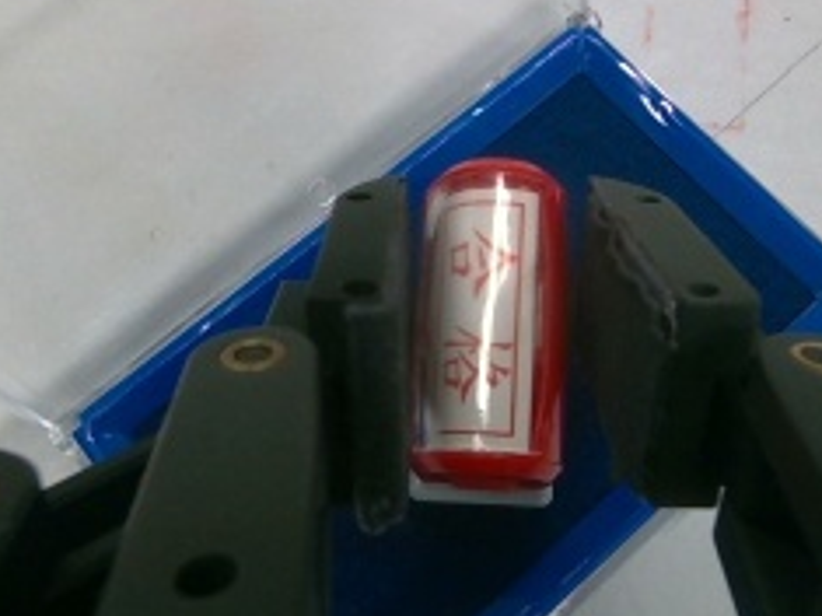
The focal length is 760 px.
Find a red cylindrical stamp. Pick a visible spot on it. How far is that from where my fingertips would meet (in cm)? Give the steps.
Where the fingertips would meet: at (478, 282), depth ≈ 10.8 cm
Red cylindrical stamp: at (491, 323), depth ≈ 10.2 cm
Ahead = object depth − fingertip depth = 10.2 − 10.8 = -0.6 cm
Right of the fingertips ≈ 0.2 cm
Down from the fingertips ≈ 0.6 cm
Straight-line distance = √(ahead² + right² + down²) = √((-0.6)² + 0.2² + 0.6²) = 0.9 cm
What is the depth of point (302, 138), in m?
0.174
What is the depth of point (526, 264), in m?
0.105
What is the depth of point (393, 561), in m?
0.136
